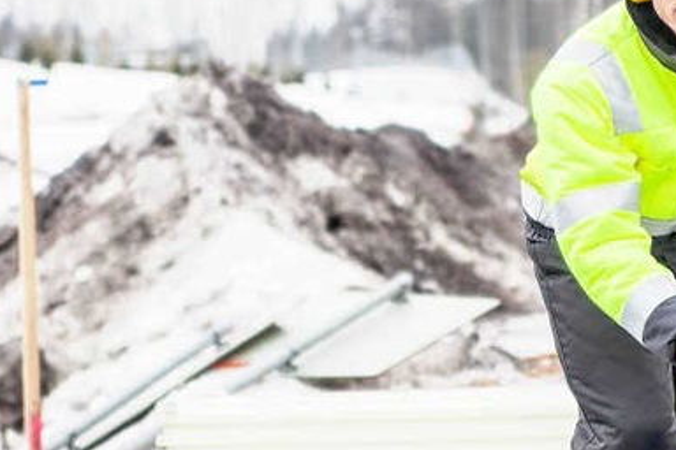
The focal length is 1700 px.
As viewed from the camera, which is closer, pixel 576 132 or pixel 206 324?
pixel 576 132

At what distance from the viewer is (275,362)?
8237mm

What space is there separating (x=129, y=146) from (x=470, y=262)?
10.4ft

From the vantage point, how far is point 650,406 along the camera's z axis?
379cm

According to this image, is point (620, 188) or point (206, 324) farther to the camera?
point (206, 324)

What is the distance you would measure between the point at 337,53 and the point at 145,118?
39969 mm

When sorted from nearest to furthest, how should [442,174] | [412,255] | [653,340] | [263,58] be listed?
[653,340]
[412,255]
[442,174]
[263,58]

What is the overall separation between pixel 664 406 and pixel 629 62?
834 millimetres

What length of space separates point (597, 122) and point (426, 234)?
10711 mm

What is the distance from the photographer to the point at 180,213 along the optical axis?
11765mm

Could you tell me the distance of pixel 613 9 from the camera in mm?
3677

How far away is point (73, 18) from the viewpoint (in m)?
56.7

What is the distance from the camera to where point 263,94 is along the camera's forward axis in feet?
47.2

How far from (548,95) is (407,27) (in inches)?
2021

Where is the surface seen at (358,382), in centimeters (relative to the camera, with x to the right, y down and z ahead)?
(11, 86, 927)

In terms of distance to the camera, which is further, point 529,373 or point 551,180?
point 529,373

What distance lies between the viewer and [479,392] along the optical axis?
17.5 ft

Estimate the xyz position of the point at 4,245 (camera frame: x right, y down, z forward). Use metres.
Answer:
(-2.45, 0.15, 12.55)

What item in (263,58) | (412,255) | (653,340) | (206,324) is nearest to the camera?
(653,340)

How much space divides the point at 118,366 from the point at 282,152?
4.25 metres

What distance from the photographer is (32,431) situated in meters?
6.30

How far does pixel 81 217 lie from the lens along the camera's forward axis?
12.3 m

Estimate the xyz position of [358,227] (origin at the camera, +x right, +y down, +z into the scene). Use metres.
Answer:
(0.16, 0.02, 13.41)
